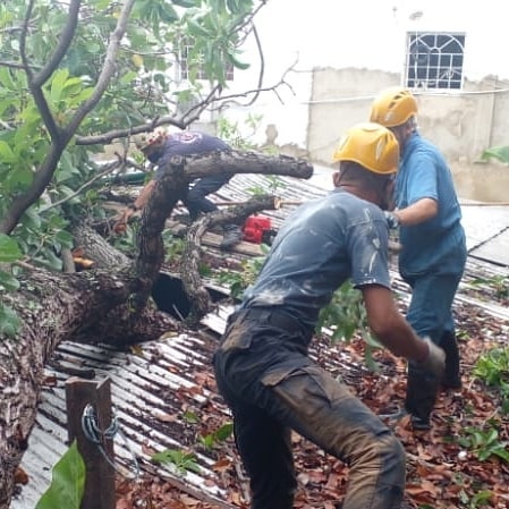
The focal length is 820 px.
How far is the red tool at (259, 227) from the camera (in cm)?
807.0
